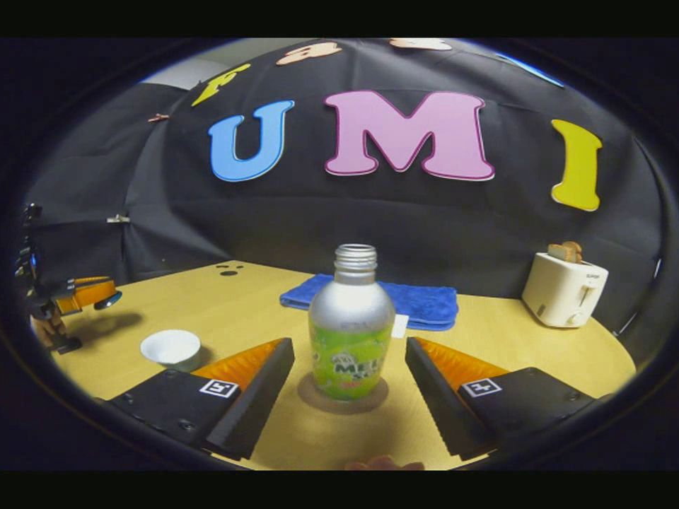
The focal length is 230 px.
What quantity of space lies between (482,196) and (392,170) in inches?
8.06

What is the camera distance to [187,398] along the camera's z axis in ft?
0.18

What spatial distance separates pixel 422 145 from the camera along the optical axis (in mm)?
427

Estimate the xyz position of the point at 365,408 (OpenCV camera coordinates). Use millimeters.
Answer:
(23, 155, 163)

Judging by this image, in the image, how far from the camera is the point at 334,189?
0.54 m

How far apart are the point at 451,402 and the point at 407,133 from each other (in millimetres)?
525

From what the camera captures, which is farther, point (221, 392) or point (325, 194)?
point (325, 194)

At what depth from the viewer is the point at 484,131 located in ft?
1.18

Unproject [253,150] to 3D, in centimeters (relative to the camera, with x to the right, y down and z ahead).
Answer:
(-24.5, -34.7, 57.9)

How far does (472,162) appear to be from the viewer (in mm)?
396

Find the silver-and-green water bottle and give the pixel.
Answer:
(351, 329)

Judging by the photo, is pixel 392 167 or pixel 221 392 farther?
pixel 392 167

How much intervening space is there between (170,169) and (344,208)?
67.8 cm

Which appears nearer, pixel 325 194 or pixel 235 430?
pixel 235 430

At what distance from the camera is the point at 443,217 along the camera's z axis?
0.47 metres

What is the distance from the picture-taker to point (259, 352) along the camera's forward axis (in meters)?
0.12

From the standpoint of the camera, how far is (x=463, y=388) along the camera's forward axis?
0.07 metres

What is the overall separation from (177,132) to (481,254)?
42.83 inches
